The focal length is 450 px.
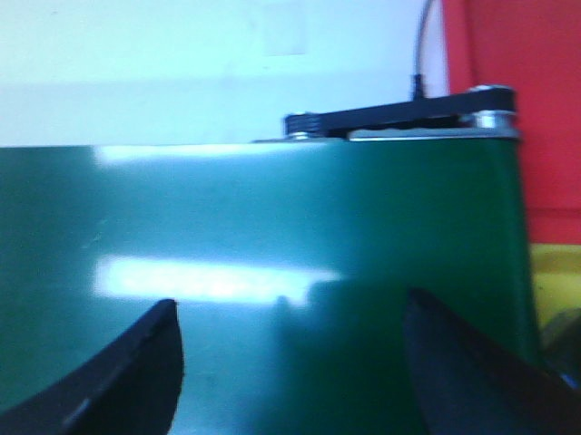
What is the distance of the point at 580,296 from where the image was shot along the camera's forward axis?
25.7 centimetres

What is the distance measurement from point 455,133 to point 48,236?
21.0cm

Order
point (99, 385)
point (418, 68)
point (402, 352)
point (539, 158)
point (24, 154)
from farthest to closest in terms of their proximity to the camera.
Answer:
point (418, 68)
point (539, 158)
point (24, 154)
point (402, 352)
point (99, 385)

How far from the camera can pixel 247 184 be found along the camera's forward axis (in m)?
0.22

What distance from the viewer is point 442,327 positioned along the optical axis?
0.09 metres

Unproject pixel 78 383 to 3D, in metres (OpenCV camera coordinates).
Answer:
(-0.035, 0.030, 0.076)

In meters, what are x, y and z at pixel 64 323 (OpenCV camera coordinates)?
(-0.110, 0.057, 0.222)

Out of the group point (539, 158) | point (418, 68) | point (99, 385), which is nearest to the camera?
point (99, 385)

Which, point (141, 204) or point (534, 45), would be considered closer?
point (141, 204)

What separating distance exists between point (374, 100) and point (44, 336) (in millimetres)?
237

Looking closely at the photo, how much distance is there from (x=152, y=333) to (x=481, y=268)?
6.19 inches

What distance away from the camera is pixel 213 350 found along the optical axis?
211 mm

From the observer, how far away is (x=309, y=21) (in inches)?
12.50

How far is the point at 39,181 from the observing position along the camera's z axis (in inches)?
9.39

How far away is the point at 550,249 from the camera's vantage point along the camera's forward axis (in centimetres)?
23.7

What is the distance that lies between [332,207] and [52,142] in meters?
0.23

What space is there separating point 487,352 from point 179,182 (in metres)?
0.18

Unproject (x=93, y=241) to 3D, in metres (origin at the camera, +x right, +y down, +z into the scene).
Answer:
(-0.099, 0.018, 0.228)

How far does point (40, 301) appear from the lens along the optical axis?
226mm

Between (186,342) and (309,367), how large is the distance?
2.33 inches

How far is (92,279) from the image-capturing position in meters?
0.23

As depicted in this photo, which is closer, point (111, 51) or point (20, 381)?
point (20, 381)

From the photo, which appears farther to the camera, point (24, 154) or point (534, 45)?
point (534, 45)
